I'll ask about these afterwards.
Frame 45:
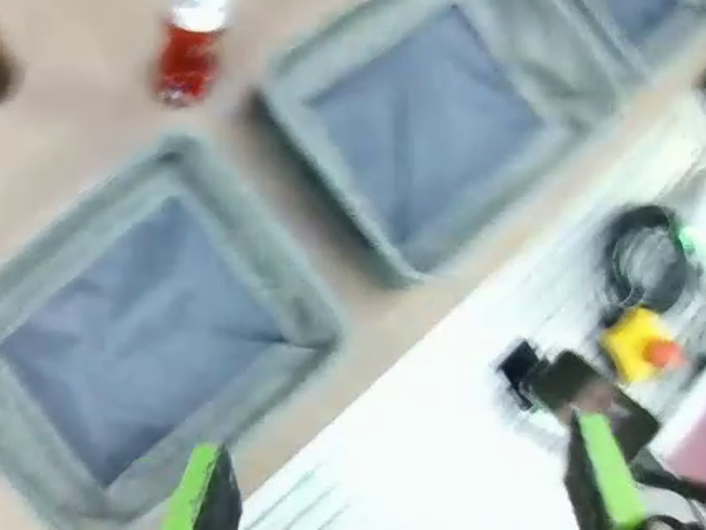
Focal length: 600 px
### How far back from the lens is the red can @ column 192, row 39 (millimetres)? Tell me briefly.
Around 409 millimeters.

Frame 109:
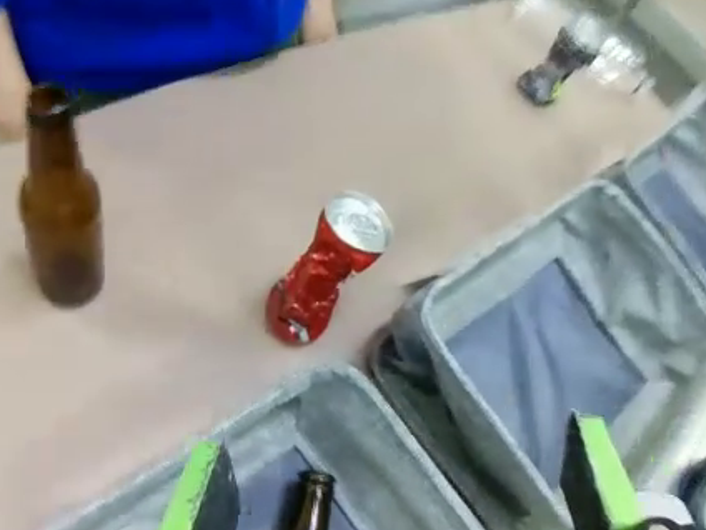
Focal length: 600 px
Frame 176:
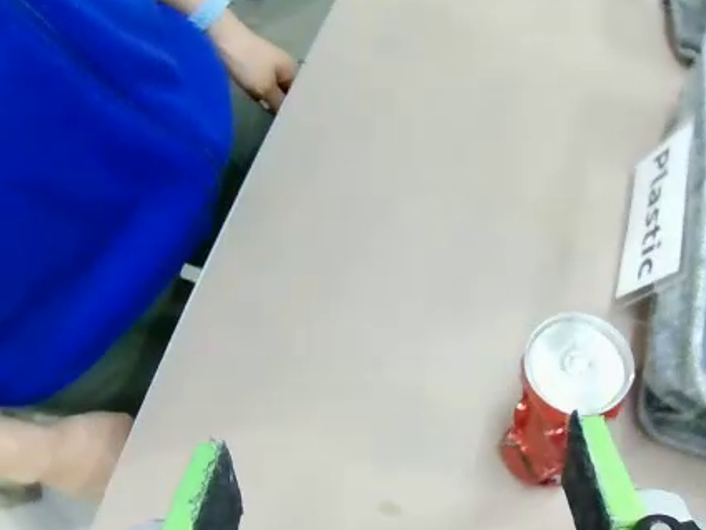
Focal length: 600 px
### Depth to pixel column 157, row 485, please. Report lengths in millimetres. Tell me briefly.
Looks like 377 millimeters.

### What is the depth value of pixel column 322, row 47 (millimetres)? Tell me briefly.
Roughly 527 millimeters from the viewpoint.

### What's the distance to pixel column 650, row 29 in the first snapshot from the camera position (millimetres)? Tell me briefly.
Around 648 millimeters.

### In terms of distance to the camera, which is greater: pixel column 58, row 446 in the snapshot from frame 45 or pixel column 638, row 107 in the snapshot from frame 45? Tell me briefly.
That's pixel column 638, row 107 in the snapshot from frame 45.

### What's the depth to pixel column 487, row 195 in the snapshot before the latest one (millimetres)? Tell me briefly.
Estimated at 623 millimeters.

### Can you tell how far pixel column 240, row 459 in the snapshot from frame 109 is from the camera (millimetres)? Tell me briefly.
392 millimeters.

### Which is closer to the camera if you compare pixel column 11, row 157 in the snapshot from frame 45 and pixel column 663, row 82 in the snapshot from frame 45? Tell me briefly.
Pixel column 11, row 157 in the snapshot from frame 45, by the look of it.

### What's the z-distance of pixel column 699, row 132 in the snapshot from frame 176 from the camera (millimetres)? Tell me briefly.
About 331 millimeters.

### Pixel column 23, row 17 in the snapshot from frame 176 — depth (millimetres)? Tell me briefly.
Roughly 293 millimeters from the viewpoint.

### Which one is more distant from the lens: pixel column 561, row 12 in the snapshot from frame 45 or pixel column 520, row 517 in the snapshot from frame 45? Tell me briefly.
pixel column 520, row 517 in the snapshot from frame 45

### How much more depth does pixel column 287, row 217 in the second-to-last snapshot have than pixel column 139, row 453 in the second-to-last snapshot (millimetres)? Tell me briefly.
My estimate is 143 millimeters.

